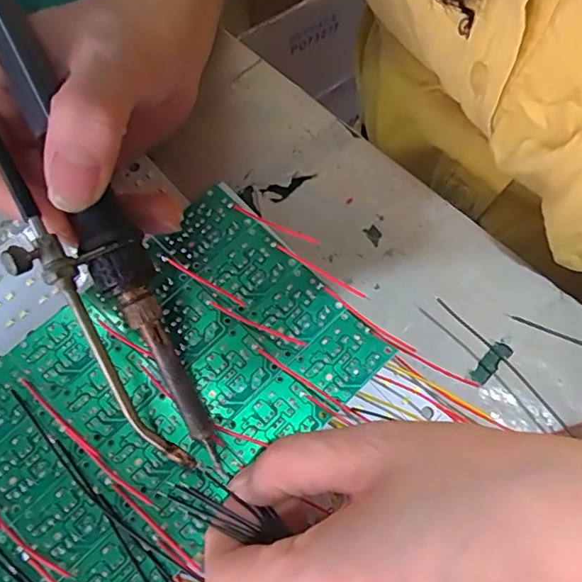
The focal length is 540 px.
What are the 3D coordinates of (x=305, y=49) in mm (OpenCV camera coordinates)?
(22, -325, 773)

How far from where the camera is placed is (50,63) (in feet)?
0.61

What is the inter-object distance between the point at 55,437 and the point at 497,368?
0.17 meters

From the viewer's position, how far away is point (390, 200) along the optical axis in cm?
24.5

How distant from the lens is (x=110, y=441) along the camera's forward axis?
189mm

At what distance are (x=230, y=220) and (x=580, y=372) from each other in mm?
155

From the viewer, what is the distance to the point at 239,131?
10.42 inches

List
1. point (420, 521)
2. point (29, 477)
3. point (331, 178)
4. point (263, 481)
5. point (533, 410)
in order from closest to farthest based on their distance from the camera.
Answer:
point (420, 521) < point (263, 481) < point (29, 477) < point (533, 410) < point (331, 178)

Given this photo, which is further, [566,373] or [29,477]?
[566,373]

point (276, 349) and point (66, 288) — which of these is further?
point (276, 349)

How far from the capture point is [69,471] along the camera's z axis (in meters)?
0.18

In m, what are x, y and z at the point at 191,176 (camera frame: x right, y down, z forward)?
(-0.044, -0.050, 0.248)

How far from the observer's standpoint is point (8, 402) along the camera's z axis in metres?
0.19

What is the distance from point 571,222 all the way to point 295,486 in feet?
0.45

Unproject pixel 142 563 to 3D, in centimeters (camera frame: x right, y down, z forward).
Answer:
(-4.9, 9.1, 17.2)

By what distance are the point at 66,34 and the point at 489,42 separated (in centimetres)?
14.7

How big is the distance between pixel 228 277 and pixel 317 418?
2.59 inches

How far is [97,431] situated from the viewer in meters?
0.19

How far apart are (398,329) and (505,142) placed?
85 millimetres

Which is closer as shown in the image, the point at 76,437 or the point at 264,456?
the point at 264,456

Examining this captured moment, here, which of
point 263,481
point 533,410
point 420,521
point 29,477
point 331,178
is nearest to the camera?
point 420,521

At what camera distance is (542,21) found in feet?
0.62

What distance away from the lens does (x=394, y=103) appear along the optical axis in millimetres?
287
